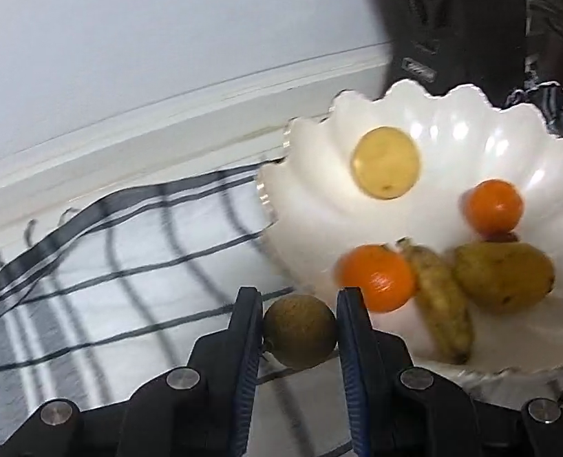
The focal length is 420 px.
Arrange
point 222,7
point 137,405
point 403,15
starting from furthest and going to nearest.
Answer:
point 403,15 > point 222,7 > point 137,405

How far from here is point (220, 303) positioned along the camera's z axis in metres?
0.297

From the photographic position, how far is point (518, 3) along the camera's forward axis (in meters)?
0.329

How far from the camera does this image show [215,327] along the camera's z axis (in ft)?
0.931

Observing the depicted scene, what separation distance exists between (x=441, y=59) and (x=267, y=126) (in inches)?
7.51

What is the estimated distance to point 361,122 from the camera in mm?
358

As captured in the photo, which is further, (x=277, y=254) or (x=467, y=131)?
(x=467, y=131)

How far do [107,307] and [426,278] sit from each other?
228 mm

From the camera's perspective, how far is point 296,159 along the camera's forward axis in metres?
0.322

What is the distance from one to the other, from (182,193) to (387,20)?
298mm

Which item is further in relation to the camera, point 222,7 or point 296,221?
point 222,7

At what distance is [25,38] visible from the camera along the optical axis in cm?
27.9

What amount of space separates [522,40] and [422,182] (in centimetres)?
20.9

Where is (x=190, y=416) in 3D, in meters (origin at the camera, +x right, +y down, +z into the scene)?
(-0.017, 0.035, 0.072)

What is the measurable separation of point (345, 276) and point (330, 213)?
82mm

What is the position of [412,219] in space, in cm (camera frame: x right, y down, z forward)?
(10.7, -0.6, 33.4)

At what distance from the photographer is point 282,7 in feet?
1.209

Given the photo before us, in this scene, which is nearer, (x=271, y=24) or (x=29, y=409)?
(x=29, y=409)

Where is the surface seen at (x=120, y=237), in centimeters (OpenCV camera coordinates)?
(-13.7, 1.0, 34.2)

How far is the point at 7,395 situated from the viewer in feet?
0.797

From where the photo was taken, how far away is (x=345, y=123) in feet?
1.156

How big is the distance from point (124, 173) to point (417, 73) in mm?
307

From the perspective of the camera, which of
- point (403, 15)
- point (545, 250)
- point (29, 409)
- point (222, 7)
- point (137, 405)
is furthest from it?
point (403, 15)
